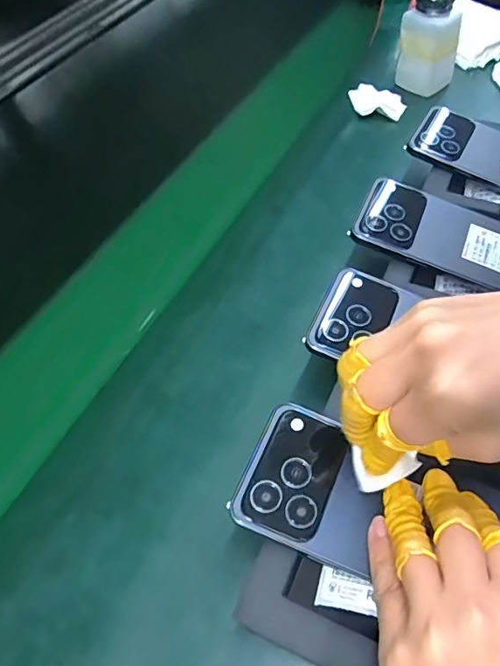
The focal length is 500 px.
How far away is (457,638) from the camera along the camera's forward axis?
0.189 metres

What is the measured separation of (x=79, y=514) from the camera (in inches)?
13.07

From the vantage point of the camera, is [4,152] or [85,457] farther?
[4,152]

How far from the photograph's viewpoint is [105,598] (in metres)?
0.304

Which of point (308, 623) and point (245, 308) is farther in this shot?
point (245, 308)

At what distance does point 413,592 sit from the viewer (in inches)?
8.34

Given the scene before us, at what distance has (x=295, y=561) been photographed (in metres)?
0.267

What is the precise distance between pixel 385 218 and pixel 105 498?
0.922ft

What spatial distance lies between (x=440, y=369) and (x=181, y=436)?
20.2 centimetres

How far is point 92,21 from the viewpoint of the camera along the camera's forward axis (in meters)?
0.795

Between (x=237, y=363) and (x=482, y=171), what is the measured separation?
0.273 metres

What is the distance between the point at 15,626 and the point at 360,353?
250 mm

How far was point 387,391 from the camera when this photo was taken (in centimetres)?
22.3

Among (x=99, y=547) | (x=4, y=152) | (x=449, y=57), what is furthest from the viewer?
(x=4, y=152)

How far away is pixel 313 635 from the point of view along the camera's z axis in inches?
9.65

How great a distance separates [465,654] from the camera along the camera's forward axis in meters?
0.187

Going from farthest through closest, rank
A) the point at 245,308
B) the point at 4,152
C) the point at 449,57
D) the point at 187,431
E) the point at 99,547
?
the point at 4,152, the point at 449,57, the point at 245,308, the point at 187,431, the point at 99,547

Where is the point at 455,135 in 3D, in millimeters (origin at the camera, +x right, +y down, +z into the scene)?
(192, -180, 444)

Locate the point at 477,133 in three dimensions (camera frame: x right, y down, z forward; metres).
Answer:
(0.219, -0.189, 0.456)

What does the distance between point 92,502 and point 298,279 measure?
0.746ft

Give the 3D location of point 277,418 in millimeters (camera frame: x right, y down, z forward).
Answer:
(19, 51, 300)
